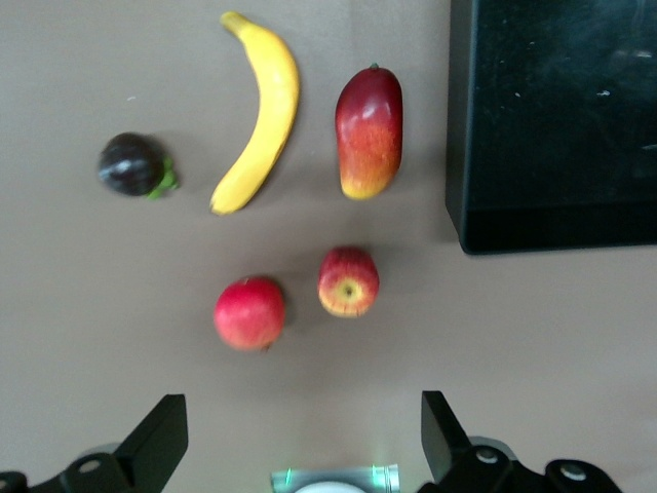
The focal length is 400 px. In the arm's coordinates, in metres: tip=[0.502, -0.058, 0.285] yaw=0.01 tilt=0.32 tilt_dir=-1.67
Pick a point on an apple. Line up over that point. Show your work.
Apple: pixel (347, 285)
Spot straight below the gripper: (331, 200)
Offset right in the image ≈ 0.018 m
Offset up in the image ≈ -0.073 m
Image right, in the arm's axes = (cos(yaw), sin(yaw)) = (cos(0.01), sin(0.01)) = (1.000, 0.010)
Image up, in the arm's axes = (-sin(yaw), cos(yaw)) = (-0.010, 1.000)
Move = offset right · image right + offset up · image up = 0.018 · (1.000, 0.010) + (-0.073) · (-0.010, 1.000) = (0.019, -0.073) m
New position = tip + move = (0.502, -0.058) + (0.019, -0.073) = (0.521, -0.131) m
Distance to move = √(0.019² + (-0.073)²) = 0.075 m
Lined up before the move (within 0.02 m)? 0.075 ≥ 0.02, so no
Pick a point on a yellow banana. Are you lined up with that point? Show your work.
Yellow banana: pixel (270, 57)
Spot straight below the gripper: (331, 200)
Offset right in the image ≈ -0.051 m
Offset up in the image ≈ 0.142 m
Image right, in the arm's axes = (cos(yaw), sin(yaw)) = (cos(0.01), sin(0.01)) = (1.000, 0.010)
Image up, in the arm's axes = (-sin(yaw), cos(yaw)) = (-0.010, 1.000)
Move = offset right · image right + offset up · image up = -0.051 · (1.000, 0.010) + 0.142 · (-0.010, 1.000) = (-0.052, 0.141) m
New position = tip + move = (0.502, -0.058) + (-0.052, 0.141) = (0.450, 0.083) m
Distance to move = √((-0.052)² + 0.141²) = 0.150 m
Lined up (within 0.02 m)? 0.150 ≥ 0.02, so no
